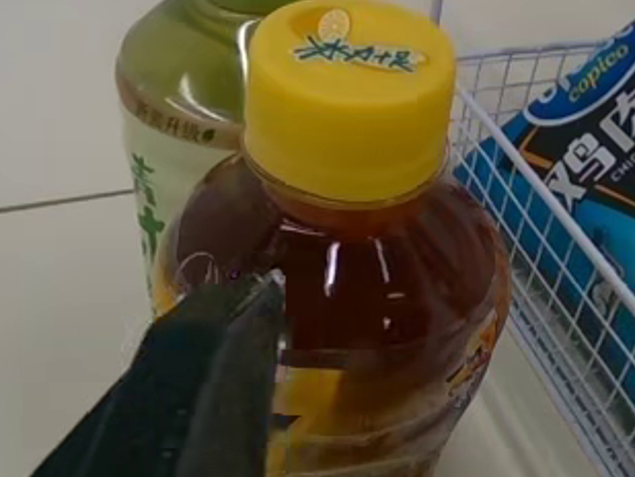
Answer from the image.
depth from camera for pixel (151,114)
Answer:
About 17 centimetres from the camera.
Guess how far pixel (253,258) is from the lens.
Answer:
Somewhere near 13 centimetres.
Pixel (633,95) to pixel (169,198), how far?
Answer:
Around 14 centimetres, point to point.
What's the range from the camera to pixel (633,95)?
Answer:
Somewhere near 24 centimetres.
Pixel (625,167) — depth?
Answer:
The camera is 23 centimetres from pixel (625,167).
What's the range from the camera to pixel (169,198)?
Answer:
Its depth is about 18 centimetres.
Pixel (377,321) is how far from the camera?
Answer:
12 centimetres, roughly.
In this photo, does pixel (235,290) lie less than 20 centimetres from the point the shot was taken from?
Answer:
yes
